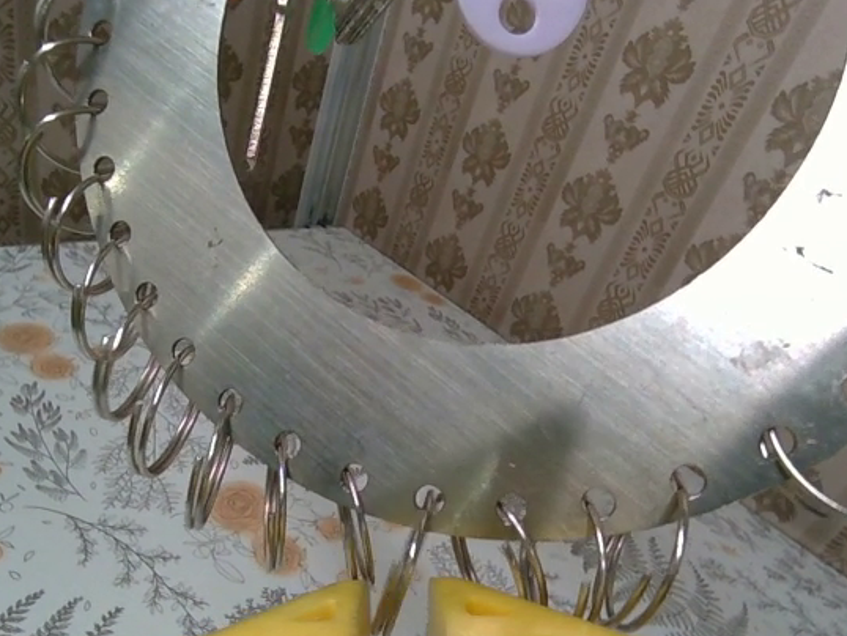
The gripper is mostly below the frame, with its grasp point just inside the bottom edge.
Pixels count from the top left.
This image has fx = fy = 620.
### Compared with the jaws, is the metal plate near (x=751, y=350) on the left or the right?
right

